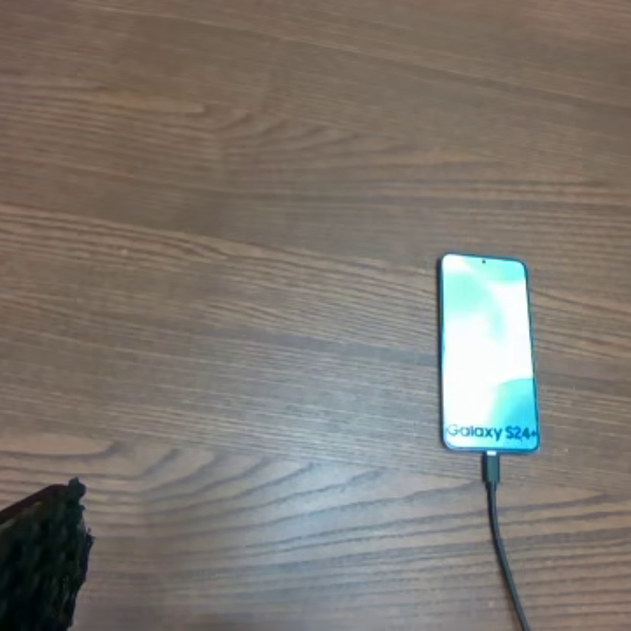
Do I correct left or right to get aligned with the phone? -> right
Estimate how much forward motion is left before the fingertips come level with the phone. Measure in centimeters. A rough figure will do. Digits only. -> 30
